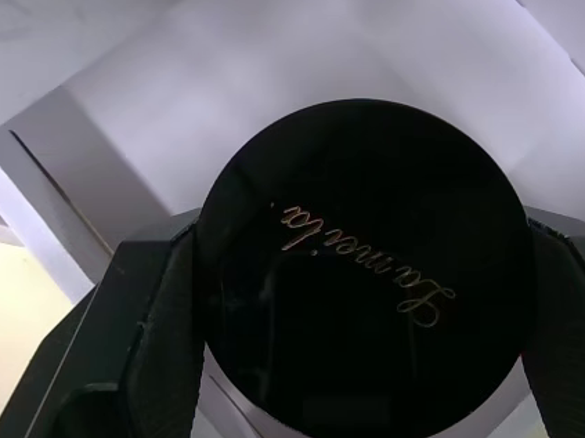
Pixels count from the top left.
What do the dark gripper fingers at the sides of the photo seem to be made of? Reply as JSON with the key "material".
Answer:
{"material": "plastic"}
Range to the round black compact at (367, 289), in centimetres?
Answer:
Approx. 8.0 centimetres.
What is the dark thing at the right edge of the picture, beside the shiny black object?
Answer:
a gripper finger
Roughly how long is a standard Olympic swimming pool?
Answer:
50 metres
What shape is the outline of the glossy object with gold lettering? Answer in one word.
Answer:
round
